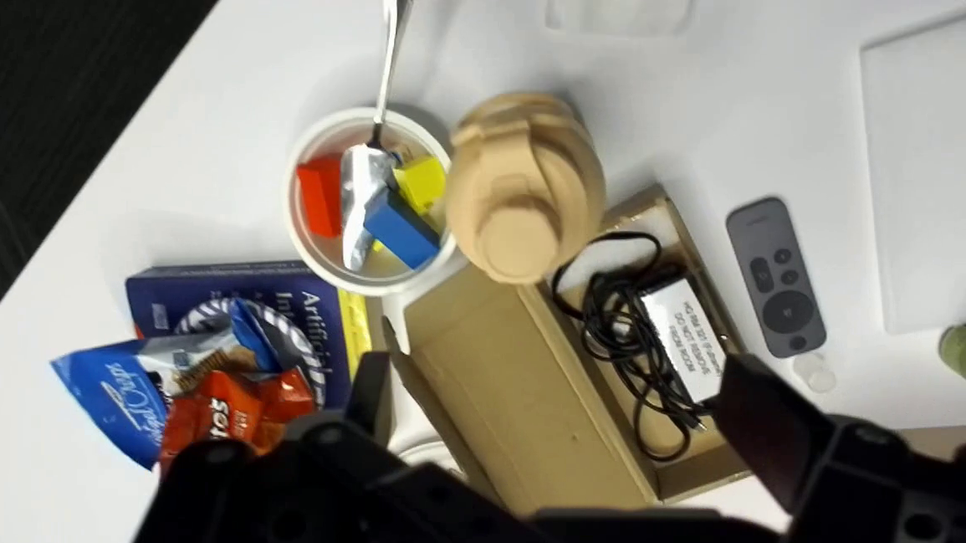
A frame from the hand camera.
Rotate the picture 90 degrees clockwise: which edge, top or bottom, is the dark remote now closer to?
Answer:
bottom
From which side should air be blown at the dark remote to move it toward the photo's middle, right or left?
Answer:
right
